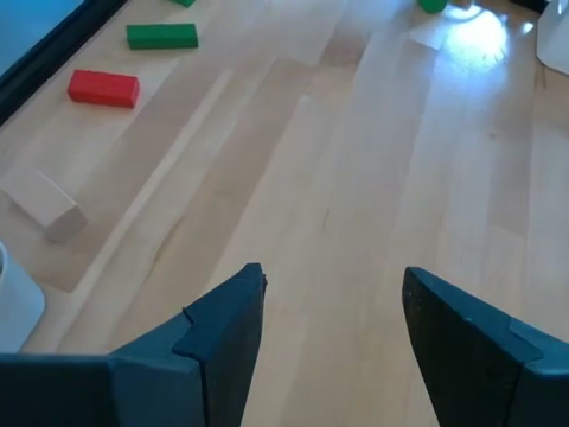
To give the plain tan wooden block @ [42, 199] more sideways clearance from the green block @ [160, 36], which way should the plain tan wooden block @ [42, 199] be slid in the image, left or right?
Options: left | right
left
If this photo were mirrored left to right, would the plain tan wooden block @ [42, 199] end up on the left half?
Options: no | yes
no
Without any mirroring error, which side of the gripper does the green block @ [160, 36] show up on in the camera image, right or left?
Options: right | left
left
